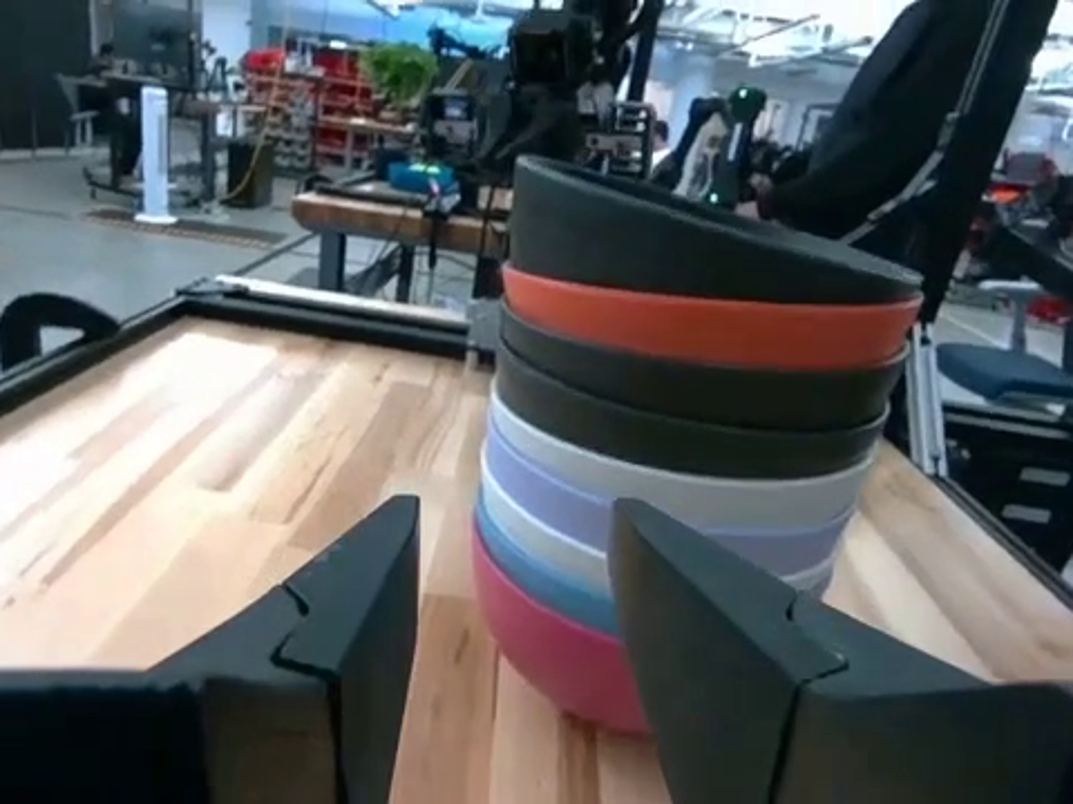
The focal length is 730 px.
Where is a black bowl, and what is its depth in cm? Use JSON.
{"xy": [821, 400], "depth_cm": 21.9}
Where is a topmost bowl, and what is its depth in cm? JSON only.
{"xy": [606, 233], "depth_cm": 21.5}
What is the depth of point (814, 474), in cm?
22.9
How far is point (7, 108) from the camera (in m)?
5.314
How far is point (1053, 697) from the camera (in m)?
0.036
